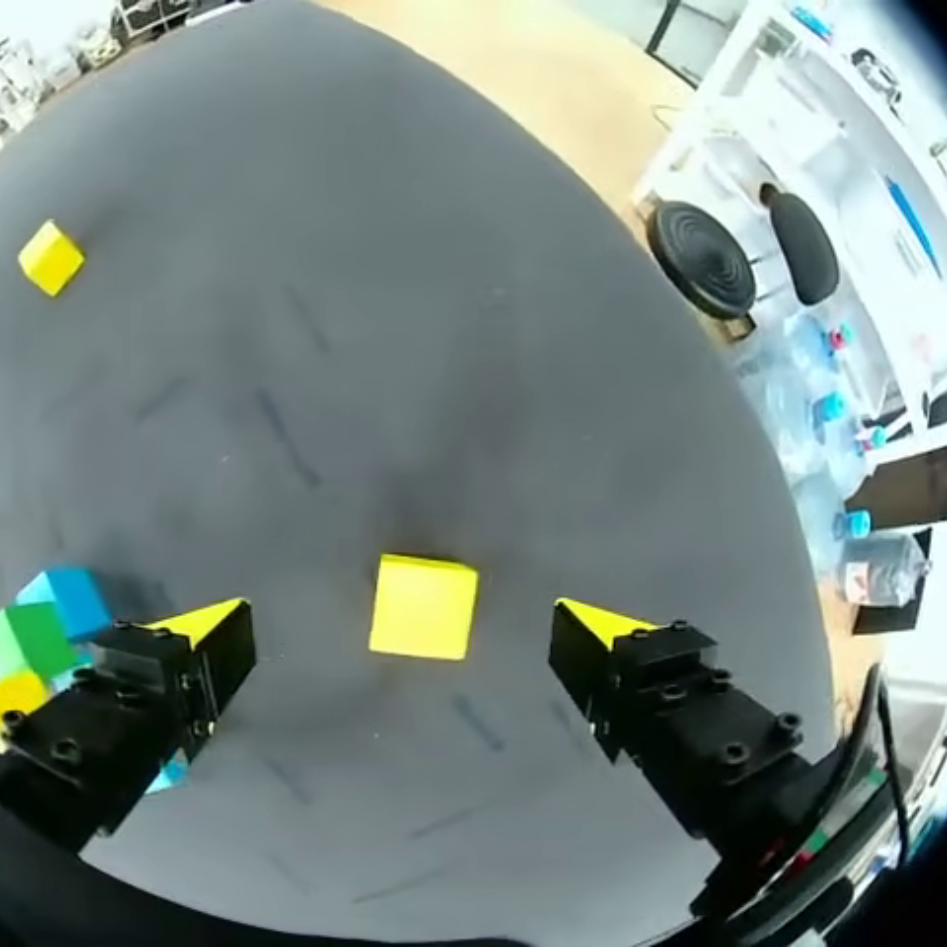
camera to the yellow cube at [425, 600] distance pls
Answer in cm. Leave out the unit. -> 13
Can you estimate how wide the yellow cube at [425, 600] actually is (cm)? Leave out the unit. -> 3
